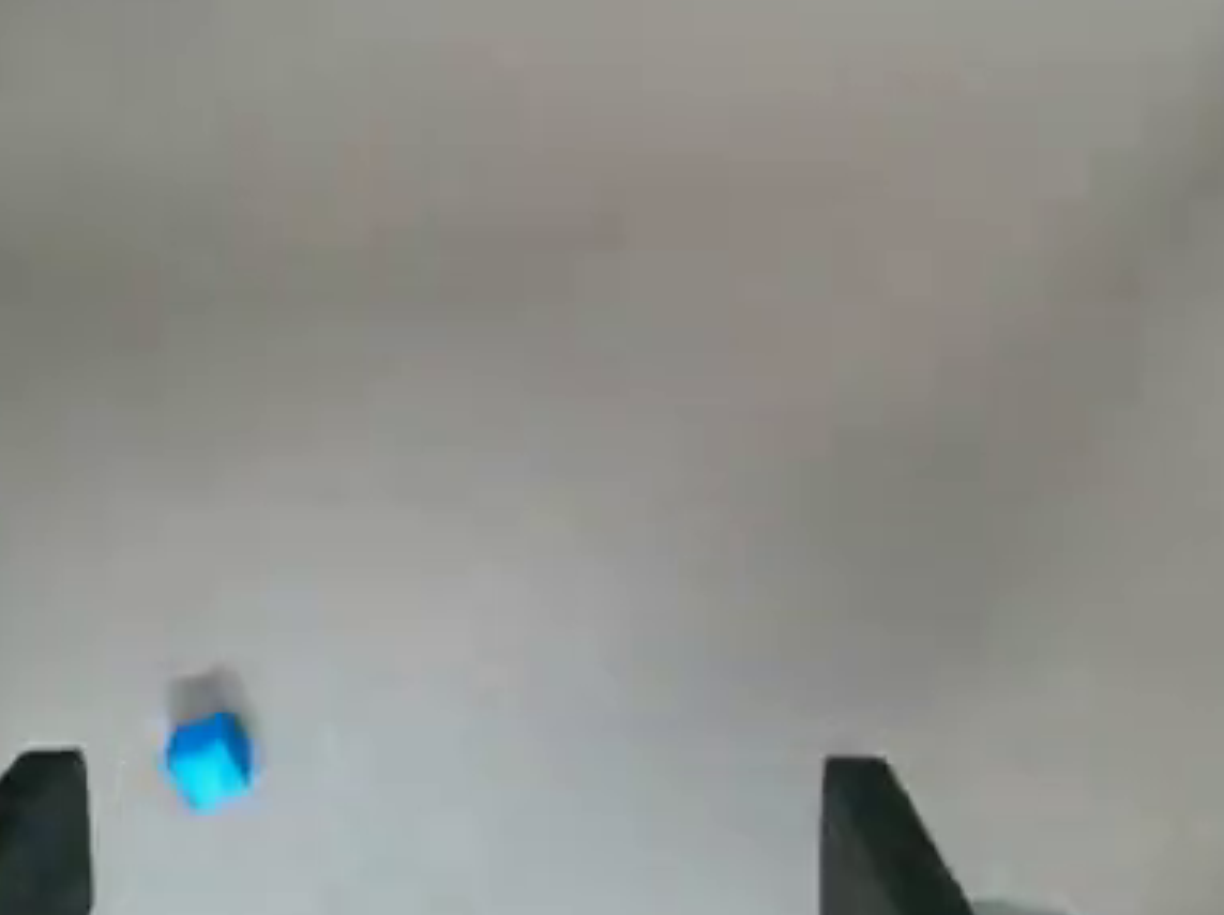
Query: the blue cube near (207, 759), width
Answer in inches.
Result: About 1 in.
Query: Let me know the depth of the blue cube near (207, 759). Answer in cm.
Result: Somewhere near 39 cm.
